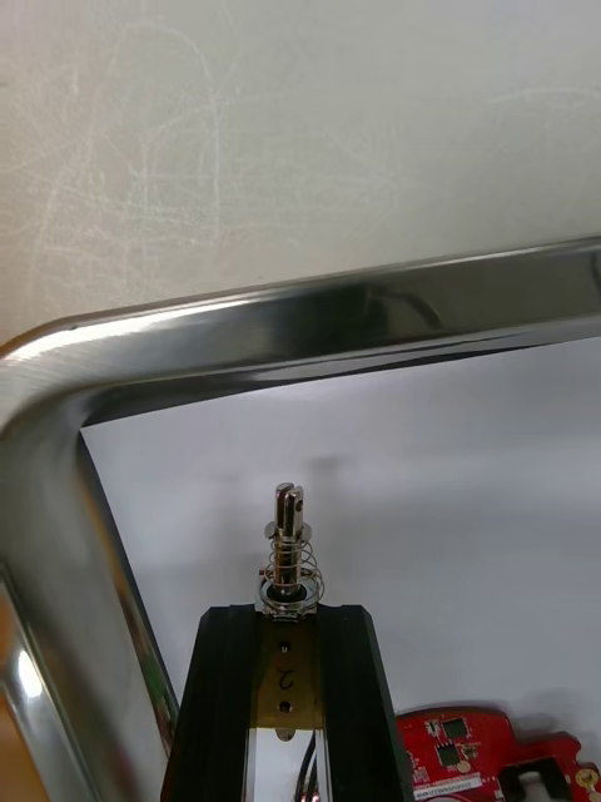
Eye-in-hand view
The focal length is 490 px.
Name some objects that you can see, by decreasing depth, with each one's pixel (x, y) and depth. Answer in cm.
- red circuit board: [463, 755]; 13.8 cm
- metal tray: [88, 625]; 11.4 cm

